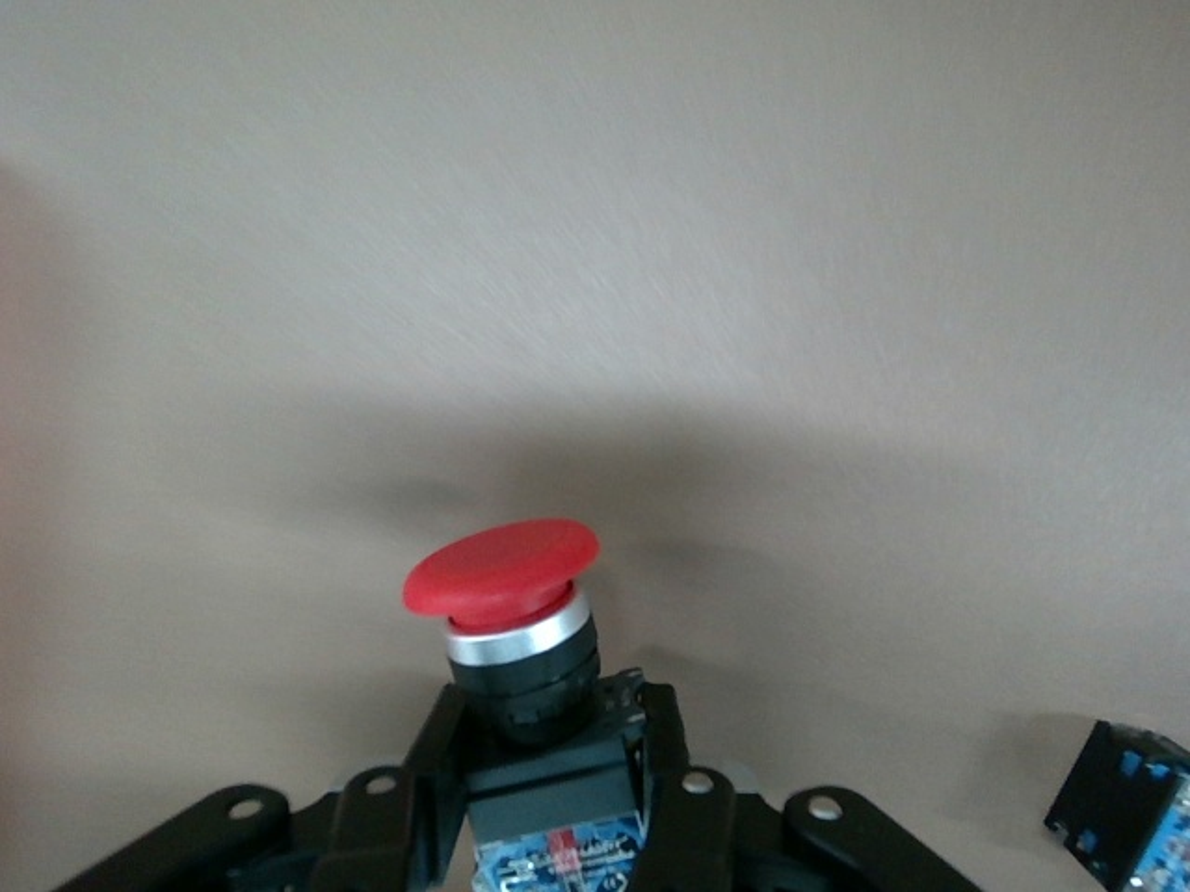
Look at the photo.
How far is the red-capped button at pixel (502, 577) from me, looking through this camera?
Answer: Roughly 12.9 cm
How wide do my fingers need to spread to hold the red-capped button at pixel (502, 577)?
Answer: Roughly 3.7 cm
